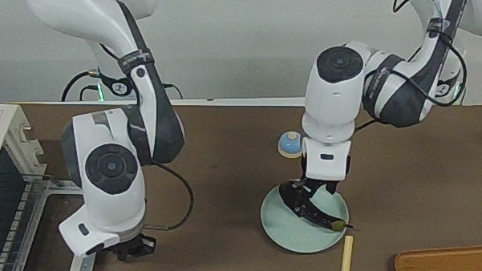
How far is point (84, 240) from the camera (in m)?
0.762
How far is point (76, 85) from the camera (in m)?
1.464
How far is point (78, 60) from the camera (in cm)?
185.4
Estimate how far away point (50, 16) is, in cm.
71.3
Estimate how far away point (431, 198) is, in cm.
108.3
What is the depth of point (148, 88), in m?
0.764
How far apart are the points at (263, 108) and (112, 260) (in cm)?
52.6
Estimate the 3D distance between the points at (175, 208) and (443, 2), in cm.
64.7
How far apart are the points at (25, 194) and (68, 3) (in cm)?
48.0
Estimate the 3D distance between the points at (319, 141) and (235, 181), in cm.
35.2
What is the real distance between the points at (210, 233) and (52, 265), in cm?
31.4
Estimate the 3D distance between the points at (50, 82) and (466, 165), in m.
1.594
